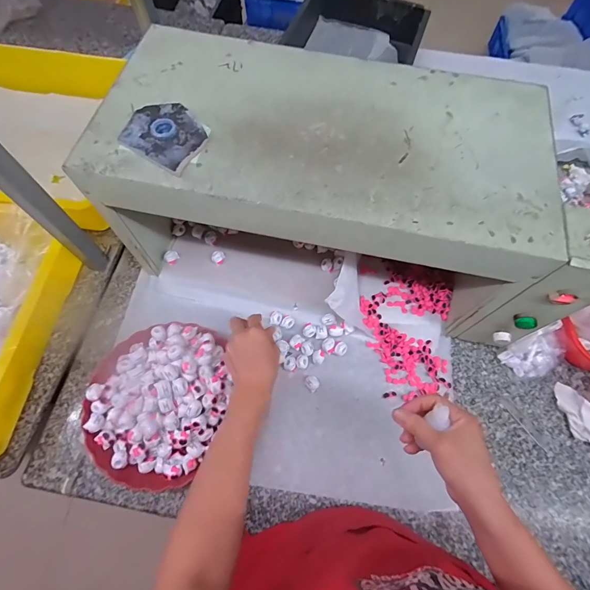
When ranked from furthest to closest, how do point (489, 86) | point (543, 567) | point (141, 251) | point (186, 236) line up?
point (186, 236), point (141, 251), point (489, 86), point (543, 567)

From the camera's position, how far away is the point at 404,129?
0.45 meters

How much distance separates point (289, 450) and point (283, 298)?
26.1 centimetres

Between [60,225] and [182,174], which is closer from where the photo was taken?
[182,174]

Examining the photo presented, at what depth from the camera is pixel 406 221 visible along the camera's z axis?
1.288ft

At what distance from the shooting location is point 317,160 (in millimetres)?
424

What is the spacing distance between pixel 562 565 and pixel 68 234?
0.91 meters

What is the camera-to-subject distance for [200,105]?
461 millimetres

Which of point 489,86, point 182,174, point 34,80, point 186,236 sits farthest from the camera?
point 34,80

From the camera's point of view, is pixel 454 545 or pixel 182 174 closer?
pixel 182 174

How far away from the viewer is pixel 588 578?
497 millimetres

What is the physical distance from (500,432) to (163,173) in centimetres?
64.4

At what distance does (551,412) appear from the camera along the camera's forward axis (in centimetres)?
58.7

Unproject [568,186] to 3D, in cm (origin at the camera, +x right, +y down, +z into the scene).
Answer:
(60.9, -24.1, 75.9)

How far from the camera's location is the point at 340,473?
0.55 metres

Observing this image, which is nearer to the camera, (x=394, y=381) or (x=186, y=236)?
(x=394, y=381)

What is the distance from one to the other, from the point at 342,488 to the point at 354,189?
446 millimetres

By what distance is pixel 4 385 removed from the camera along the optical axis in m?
0.52

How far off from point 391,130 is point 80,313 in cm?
60.6

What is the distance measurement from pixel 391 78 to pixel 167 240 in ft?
1.57

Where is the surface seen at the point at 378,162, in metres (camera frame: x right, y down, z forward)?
(0.103, -0.164, 0.426)

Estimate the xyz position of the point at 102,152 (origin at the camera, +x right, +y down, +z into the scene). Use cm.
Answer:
(-23.3, -17.3, 42.1)

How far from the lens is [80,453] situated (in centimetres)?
55.3
